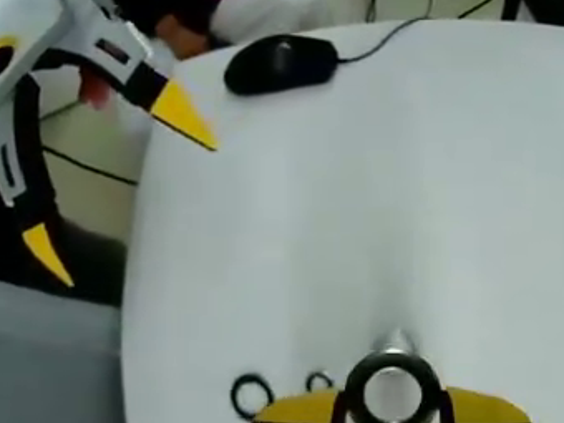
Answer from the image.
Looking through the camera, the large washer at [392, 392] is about twenty centimetres away.
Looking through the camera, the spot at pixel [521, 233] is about twenty-one centimetres away.
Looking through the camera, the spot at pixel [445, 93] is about twenty-seven centimetres away.
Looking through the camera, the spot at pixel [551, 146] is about twenty-two centimetres away.
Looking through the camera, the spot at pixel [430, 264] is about twenty-two centimetres away.
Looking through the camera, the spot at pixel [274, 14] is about eighty-one centimetres away.
